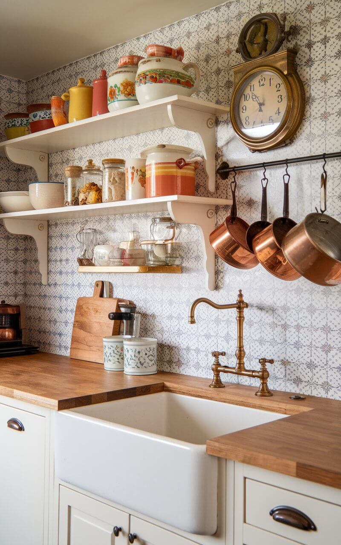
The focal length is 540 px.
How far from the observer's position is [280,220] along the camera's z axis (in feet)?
5.73

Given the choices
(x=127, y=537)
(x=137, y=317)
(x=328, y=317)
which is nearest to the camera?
(x=127, y=537)

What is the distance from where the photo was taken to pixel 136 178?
209cm

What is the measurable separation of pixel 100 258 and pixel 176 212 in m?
0.57

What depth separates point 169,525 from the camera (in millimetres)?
1369

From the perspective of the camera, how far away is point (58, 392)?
1807mm

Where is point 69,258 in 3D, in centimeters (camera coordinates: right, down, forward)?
(-51, -7, 276)

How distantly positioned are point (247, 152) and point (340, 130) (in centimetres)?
37

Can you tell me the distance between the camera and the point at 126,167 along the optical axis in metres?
2.12

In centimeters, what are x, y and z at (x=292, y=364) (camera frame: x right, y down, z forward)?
(41, 31, 183)

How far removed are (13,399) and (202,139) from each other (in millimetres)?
1159

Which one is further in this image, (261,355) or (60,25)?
(60,25)

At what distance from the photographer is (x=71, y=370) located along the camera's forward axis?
7.49ft

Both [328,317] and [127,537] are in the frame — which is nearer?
[127,537]

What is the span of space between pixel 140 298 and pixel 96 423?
907mm

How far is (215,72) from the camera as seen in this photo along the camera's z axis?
2.09 metres

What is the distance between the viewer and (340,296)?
1702mm

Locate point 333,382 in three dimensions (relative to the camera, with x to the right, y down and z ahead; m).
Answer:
(0.52, 0.35, 1.72)

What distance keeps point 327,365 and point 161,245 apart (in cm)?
78

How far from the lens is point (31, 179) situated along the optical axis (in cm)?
302

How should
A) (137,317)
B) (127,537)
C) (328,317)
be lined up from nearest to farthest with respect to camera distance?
(127,537) → (328,317) → (137,317)

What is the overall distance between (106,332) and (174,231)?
0.59 meters
